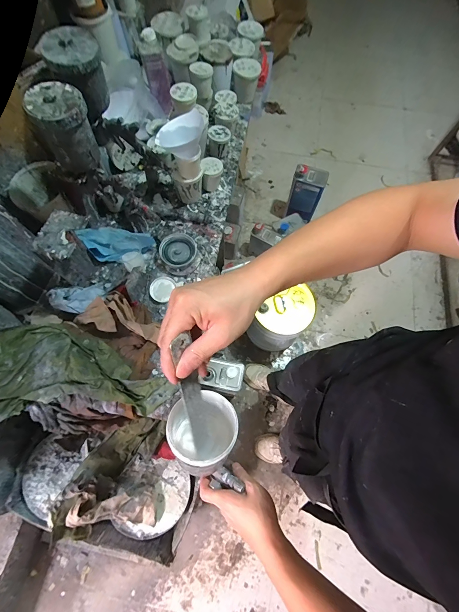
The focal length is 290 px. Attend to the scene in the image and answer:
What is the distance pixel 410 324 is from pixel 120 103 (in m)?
1.449

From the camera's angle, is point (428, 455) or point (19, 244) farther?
point (19, 244)

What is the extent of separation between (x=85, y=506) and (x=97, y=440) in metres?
0.169

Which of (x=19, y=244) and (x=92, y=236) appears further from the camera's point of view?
(x=92, y=236)

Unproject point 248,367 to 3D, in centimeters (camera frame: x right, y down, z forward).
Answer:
(8.5, 27.2, 126.8)

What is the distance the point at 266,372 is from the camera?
1.254m

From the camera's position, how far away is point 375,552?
1.206 feet

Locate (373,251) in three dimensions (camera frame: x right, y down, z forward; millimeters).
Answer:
(169, -64, 336)

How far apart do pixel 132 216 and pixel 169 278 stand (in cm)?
19.3

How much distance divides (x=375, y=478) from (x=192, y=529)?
1.106 metres

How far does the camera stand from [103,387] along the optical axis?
1.981 ft

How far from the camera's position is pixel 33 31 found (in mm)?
705

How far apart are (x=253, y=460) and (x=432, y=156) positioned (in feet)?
5.934

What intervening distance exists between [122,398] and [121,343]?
0.431ft

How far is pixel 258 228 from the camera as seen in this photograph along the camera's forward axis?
4.337ft

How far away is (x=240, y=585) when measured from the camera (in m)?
1.045

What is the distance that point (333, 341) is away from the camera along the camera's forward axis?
134.0cm

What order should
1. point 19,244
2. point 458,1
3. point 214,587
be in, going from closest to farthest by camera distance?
point 19,244 < point 214,587 < point 458,1

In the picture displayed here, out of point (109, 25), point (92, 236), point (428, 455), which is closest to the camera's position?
point (428, 455)

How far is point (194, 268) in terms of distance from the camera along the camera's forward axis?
76.1cm

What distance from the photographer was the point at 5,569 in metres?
0.930

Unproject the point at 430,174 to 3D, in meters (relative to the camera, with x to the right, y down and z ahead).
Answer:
(1.118, -0.730, 1.589)

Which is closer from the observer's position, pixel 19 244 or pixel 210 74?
pixel 19 244
